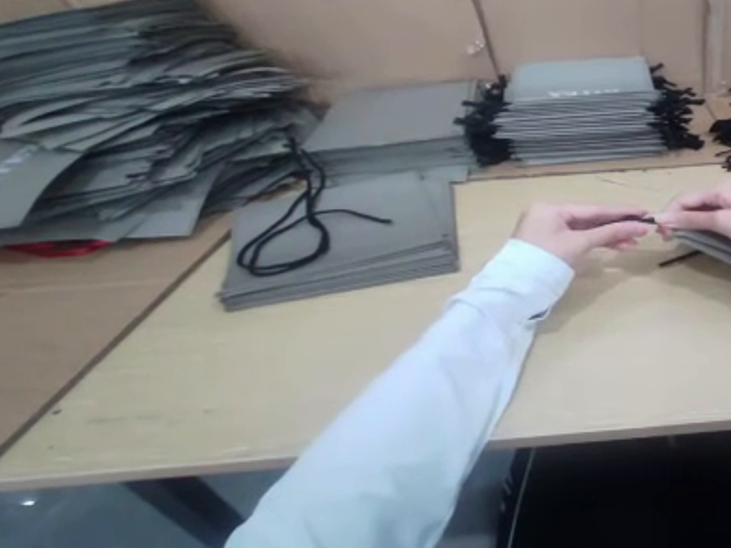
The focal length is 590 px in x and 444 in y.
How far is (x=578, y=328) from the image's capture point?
0.405m

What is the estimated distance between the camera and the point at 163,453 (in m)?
0.443

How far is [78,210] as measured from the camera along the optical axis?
2.161ft

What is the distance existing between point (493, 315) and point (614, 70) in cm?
50.8

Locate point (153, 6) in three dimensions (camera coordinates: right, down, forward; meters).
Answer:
(-0.204, -0.347, 0.649)

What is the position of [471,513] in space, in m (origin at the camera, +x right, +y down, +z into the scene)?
(0.102, 0.287, 0.621)

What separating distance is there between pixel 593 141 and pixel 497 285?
320 millimetres

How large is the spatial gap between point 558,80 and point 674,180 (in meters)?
0.256

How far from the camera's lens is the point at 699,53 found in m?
0.614

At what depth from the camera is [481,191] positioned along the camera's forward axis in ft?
1.996

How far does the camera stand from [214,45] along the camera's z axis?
736 millimetres

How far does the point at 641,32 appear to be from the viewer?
625mm

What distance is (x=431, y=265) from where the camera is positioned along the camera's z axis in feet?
1.684

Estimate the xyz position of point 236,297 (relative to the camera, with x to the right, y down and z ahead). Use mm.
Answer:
(-87, 19, 539)

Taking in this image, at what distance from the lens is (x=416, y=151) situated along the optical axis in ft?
2.103
